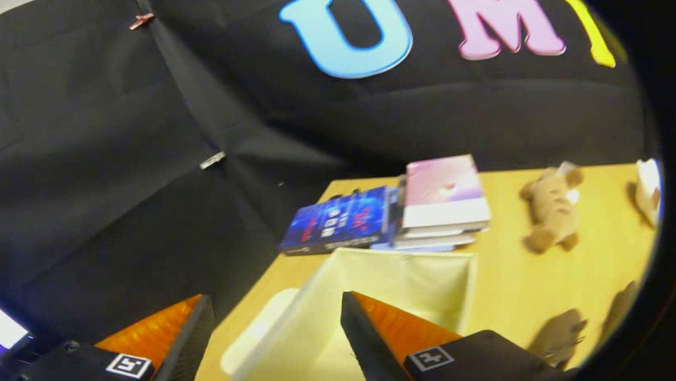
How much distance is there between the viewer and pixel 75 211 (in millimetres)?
469

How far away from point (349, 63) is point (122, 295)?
1035 millimetres

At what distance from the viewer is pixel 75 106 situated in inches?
18.18

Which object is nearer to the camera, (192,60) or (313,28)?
(313,28)

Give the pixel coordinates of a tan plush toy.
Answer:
(550, 206)

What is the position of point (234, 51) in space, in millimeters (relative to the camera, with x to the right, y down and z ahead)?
(-304, -515, 701)

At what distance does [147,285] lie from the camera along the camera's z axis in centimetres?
63.4

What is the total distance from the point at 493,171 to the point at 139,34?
1.328m

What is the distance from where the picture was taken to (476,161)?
72.3cm

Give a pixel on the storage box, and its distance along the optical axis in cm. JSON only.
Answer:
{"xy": [318, 352], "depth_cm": 33.6}

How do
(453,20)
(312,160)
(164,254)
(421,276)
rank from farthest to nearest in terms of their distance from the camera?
(312,160), (164,254), (453,20), (421,276)

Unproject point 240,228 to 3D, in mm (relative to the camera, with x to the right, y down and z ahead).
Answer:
(-364, 165, 954)

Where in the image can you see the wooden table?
[522,287]

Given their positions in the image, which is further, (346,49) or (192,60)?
(192,60)

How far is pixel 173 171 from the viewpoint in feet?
2.469

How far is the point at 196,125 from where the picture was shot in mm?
833

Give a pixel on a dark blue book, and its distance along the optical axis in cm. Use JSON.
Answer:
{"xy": [339, 220], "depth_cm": 63.2}

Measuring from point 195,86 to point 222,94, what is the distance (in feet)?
0.354

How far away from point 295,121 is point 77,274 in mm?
891

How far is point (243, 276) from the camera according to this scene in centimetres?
93.1

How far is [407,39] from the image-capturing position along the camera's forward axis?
22.21 inches
